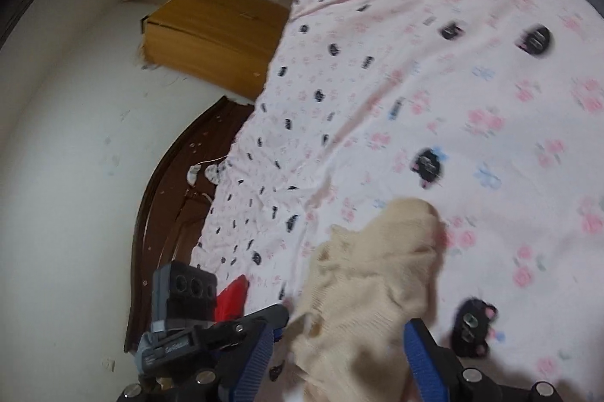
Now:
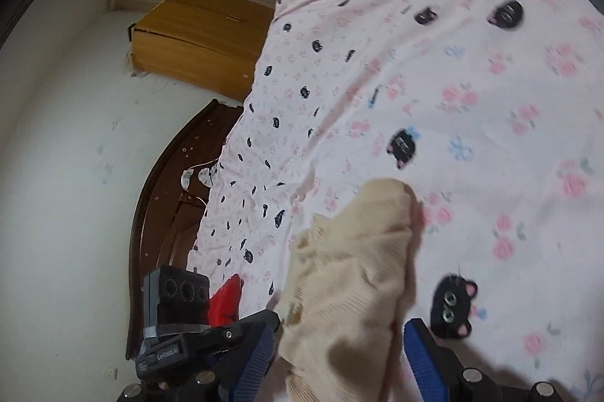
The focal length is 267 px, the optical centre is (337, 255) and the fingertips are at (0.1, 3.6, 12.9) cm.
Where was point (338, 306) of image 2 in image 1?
[362, 322]
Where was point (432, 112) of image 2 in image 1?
[458, 133]
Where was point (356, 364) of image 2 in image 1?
[380, 380]
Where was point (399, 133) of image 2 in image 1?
[424, 152]
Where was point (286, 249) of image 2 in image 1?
[299, 255]
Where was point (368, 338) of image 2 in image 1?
[392, 355]
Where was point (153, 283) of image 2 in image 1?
[163, 279]
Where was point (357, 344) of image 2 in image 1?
[381, 361]
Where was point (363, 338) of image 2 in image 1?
[388, 355]
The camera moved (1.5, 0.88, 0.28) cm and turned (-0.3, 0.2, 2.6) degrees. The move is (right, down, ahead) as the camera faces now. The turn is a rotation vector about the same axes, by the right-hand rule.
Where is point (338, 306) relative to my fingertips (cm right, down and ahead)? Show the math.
Match in image 1: (362, 322)
Lens distortion: small
Without the rotation = (362, 322) rotated by (0.3, -0.2, -2.6) degrees = (364, 319)
Parallax in x = 364 - 338 = 26 px
Pixels from centre = 364 - 337 = 27 px
Depth = (focal length * move right - pixels from centre * move ahead) / parallax = (267 * 1.5 - 27 * 0.28) / 26 = (400.5 - 7.56) / 26 = 392.94 / 26 = 15.1 cm
Right of the camera = (x - centre x) * depth / focal length = (338 - 337) * 15.1 / 267 = 0.1 cm
Down from the camera = (y - centre y) * depth / focal length = (306 - 255) * 15.1 / 267 = 2.9 cm
Offset = (right, down, depth) - fingertips = (0.1, 2.9, 15.1) - (0.1, 3.6, 12.9) = (0.0, -0.7, 2.2) cm
If I closed now, would that point be between the fingertips? no
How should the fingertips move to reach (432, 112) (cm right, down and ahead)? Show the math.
Match in image 1: (458, 133)
Lens distortion: too large to triangulate
Estimated depth ~ 15.9 cm
Right of the camera ~ 6.7 cm
Down from the camera ~ -10.1 cm
Offset = (right, down, depth) - fingertips = (6.7, -10.1, 15.9) - (0.1, 3.6, 12.9) = (6.6, -13.7, 3.0) cm
If I closed now, would that point be between the fingertips? no
